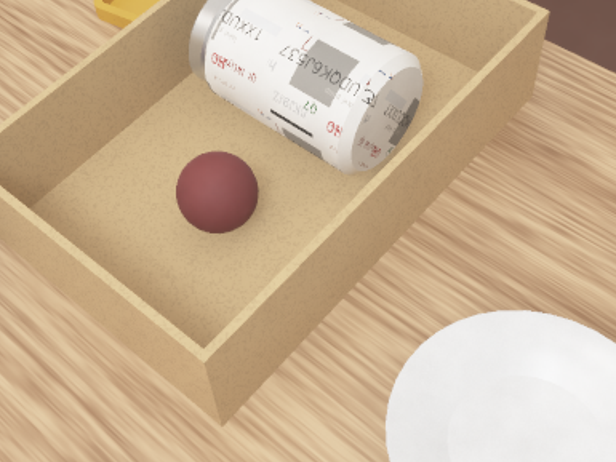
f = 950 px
Q: Is the plate at (535, 442) less than 70 cm away from where the picture was taken?
1. Yes 2. No
A: 1
Q: Range to the jar at (306, 72)?
1. 26.7 cm 2. 18.6 cm 3. 54.9 cm 4. 38.3 cm
A: 3
Q: the camera and the ball at (216, 192) more than 20 cm apart?
1. Yes 2. No
A: 1
Q: please estimate depth for point (130, 171)
1. 60.9 cm 2. 264.9 cm 3. 127.0 cm
A: 1
Q: Can you estimate how far the jar at (306, 72) is from point (360, 120)?
1. 2.5 cm 2. 4.3 cm
A: 2
Q: Is it more than 90 cm from the camera to point (239, 288)?
1. Yes 2. No
A: 2
Q: depth of point (333, 149)
1. 80.5 cm 2. 55.2 cm
A: 2
